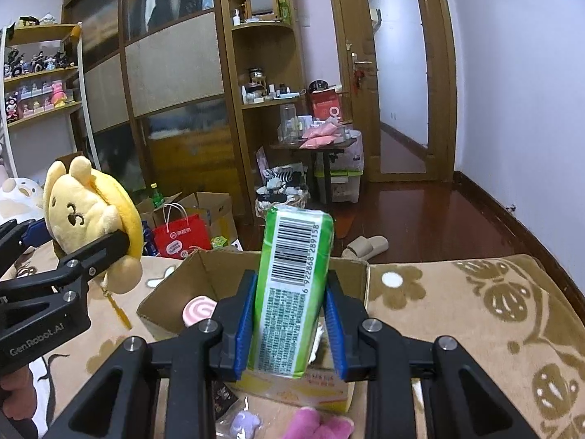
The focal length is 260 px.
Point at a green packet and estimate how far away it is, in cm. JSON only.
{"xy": [298, 237], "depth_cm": 9.9}
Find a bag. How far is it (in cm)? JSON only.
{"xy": [177, 239], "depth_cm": 99.5}
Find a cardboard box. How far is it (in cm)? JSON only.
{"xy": [213, 272], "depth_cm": 36.5}
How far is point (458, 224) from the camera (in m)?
1.306
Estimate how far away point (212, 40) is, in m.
1.049
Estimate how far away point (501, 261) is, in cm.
36.2
